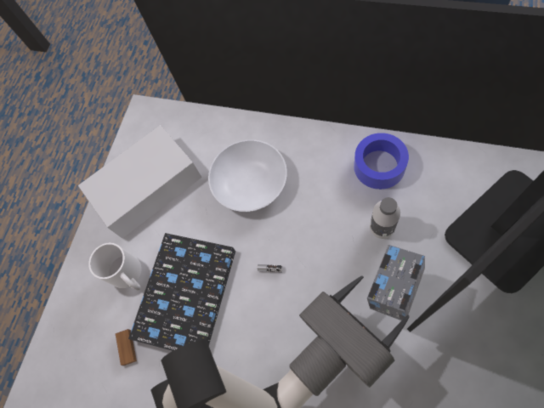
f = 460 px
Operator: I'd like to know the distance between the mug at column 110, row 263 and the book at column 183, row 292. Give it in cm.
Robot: 18.5 cm
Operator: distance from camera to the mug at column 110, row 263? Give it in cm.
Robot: 97.0 cm
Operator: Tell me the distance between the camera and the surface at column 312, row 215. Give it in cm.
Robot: 96.3 cm
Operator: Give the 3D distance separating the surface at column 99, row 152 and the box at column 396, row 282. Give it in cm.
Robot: 173.8 cm
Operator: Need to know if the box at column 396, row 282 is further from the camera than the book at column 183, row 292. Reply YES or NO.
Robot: NO
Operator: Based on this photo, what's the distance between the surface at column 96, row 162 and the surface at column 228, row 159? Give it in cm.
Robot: 129.7 cm
